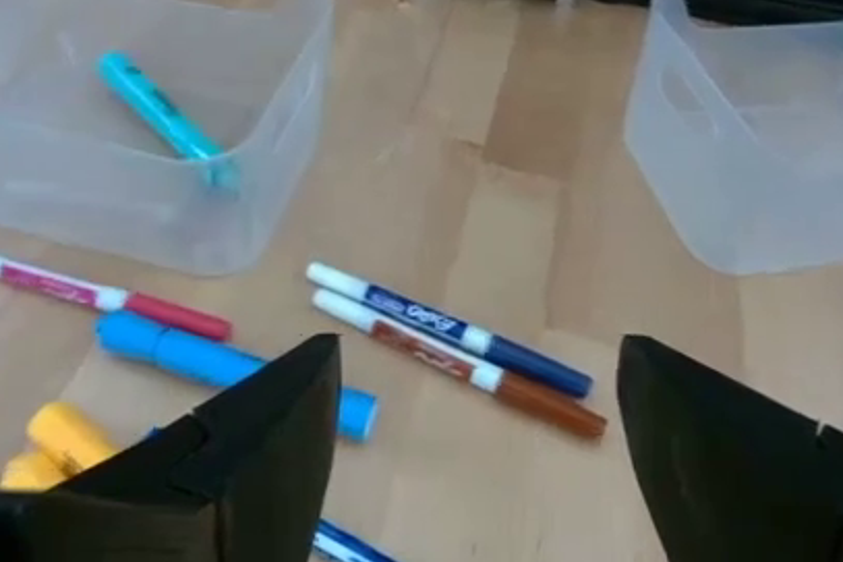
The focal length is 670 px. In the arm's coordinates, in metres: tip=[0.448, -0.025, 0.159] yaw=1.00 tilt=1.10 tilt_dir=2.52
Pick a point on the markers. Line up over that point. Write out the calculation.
Markers: pixel (454, 334)
Spot straight below the gripper: below the picture
Offset right in the picture ≈ 0.024 m
Offset up in the picture ≈ 0.111 m
Picture right, in the arm's axes = (cos(yaw), sin(yaw)) = (cos(1.00), sin(1.00)) = (0.540, 0.841)
Picture up, in the arm's axes = (-sin(yaw), cos(yaw)) = (-0.841, 0.540)
Move = offset right · picture right + offset up · picture up = 0.024 · (0.540, 0.841) + 0.111 · (-0.841, 0.540) = (-0.080, 0.080) m
New position = tip + move = (0.448, -0.025) + (-0.080, 0.080) = (0.368, 0.055) m
Distance to move = √((-0.080)² + 0.080²) = 0.113 m
Already lined up (within 0.02 m)? 0.113 ≥ 0.02, so no
